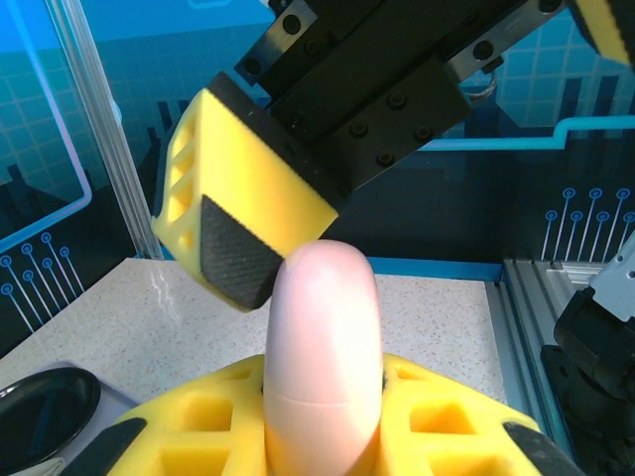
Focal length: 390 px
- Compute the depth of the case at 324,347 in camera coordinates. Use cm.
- around 5.7 centimeters
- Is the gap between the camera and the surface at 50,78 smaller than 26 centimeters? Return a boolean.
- false
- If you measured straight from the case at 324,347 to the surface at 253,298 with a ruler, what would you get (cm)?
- around 3.0 centimeters
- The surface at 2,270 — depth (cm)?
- around 57.6 centimeters
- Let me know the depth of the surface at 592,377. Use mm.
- around 339 millimeters
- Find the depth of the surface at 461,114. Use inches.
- around 4.8 inches
